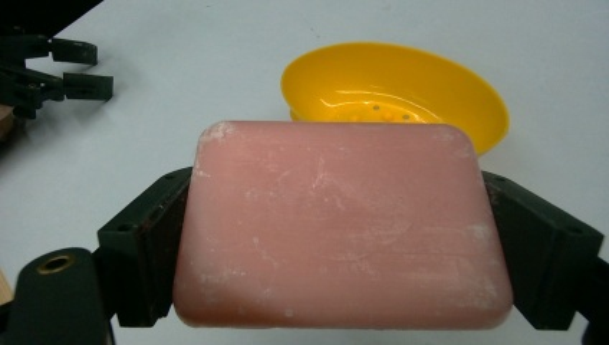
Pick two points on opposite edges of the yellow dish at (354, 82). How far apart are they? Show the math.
Actual size ≈ 12.4 cm
Opposite edges: (284, 71), (506, 112)
Size in the image = √((506 - 284)² + (112 - 71)²) = 226 px
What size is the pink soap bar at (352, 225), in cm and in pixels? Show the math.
Actual size ≈ 7.4 cm
Opposite edges: (185, 223), (495, 227)
Size in the image = √((495 - 185)² + (227 - 223)²) = 310 px
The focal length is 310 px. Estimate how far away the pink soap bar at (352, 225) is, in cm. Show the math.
Depth = focal length × actual size / size in the image = 310 × 7.4 / 310 = 7.4 cm
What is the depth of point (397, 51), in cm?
18.6
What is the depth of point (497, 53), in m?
0.24
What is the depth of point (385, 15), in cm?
28.9
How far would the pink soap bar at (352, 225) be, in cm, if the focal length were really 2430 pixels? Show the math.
Depth = focal length × actual size / size in the image = 2430 × 7.4 / 310 = 58.0 cm
